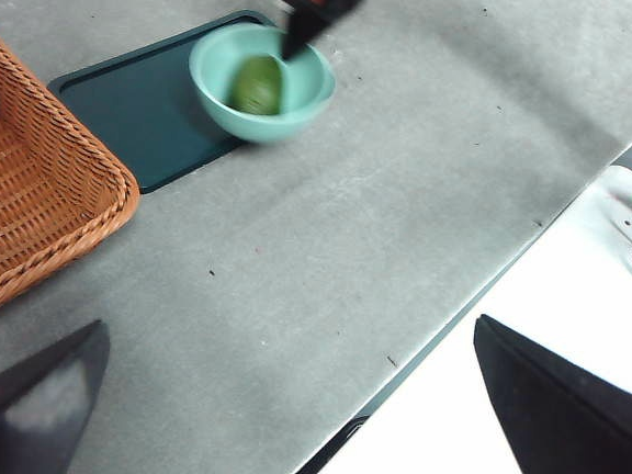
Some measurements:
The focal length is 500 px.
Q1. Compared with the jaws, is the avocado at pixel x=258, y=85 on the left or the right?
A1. Left, judging by the image.

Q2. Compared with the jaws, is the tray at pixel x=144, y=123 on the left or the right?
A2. Left, judging by the image.

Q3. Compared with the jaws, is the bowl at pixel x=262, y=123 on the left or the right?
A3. Left, judging by the image.

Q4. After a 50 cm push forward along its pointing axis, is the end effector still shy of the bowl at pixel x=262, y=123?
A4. No

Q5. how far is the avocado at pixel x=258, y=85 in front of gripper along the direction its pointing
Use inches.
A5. That'd be 15.1 in.

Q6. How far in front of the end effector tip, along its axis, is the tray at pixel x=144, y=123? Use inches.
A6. It's 15.0 in.

